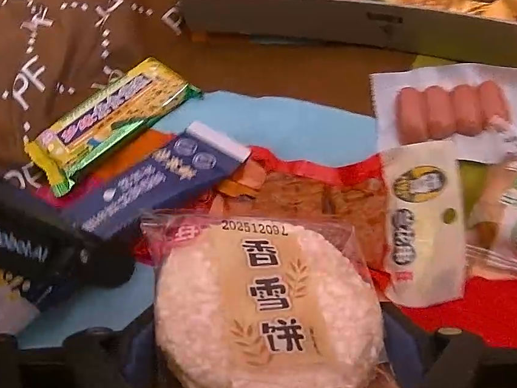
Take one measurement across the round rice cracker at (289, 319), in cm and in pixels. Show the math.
Real size ≈ 6.2 cm
Edge pixels: (155, 318), (381, 320)
Apparent size = √((381 - 155)² + (320 - 318)²) = 226 px
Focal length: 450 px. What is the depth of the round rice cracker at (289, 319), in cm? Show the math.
Distance = focal length × real size / apparent size = 450 × 6.2 / 226 = 12.3 cm
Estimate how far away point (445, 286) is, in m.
0.173
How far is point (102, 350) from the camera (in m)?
0.085
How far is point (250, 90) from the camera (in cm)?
27.7
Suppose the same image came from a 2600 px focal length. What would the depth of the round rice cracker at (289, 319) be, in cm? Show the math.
Distance = focal length × real size / apparent size = 2600 × 6.2 / 226 = 71.3 cm
